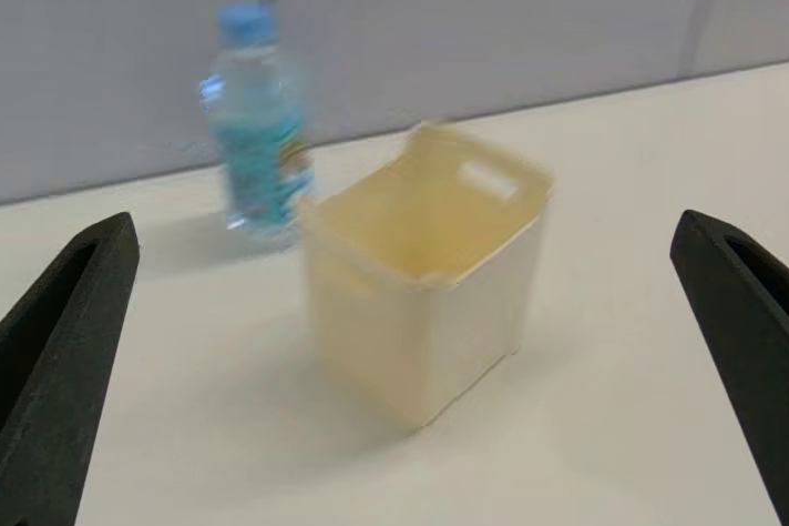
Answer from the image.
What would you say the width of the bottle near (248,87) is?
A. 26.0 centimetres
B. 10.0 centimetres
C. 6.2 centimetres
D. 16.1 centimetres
C
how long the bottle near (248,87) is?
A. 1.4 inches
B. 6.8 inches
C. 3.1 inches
B
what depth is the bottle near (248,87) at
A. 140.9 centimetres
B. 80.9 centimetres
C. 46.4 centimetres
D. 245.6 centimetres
C
